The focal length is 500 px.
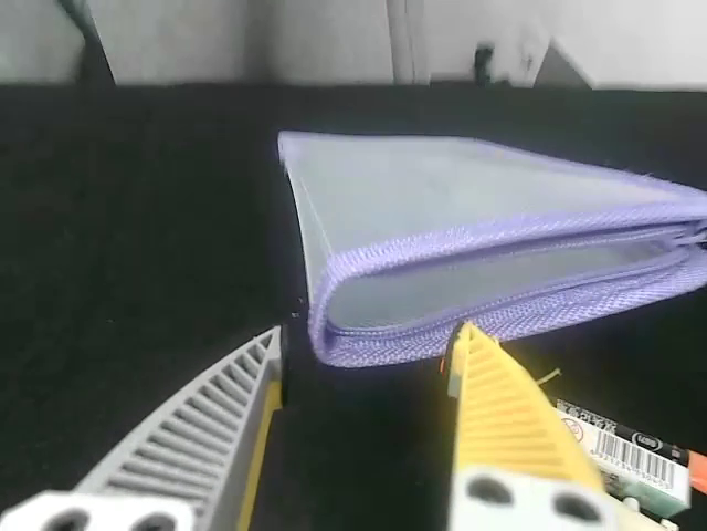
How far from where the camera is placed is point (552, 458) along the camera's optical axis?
8.7cm

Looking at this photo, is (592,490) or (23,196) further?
(23,196)

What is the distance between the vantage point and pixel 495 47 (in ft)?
5.513

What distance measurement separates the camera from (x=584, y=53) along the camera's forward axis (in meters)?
1.293

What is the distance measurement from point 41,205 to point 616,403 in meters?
0.323

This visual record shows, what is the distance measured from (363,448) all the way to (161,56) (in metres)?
0.441

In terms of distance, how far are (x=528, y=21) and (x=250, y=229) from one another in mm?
1517

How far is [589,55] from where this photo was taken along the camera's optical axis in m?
1.275

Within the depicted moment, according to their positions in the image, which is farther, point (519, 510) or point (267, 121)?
point (267, 121)

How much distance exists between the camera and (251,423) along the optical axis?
10.0cm

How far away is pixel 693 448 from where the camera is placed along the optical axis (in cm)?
21.3

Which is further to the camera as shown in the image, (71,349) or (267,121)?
(267,121)

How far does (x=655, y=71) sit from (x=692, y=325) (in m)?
1.060

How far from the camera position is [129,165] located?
31.5 cm

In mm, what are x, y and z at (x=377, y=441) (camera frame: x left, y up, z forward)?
(-15, -77, 213)

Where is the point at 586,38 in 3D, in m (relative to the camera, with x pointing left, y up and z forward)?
(-0.622, 0.561, 1.278)

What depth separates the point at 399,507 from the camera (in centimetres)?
19.6

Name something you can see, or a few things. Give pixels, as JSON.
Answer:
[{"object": "pouch", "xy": [486, 249]}]
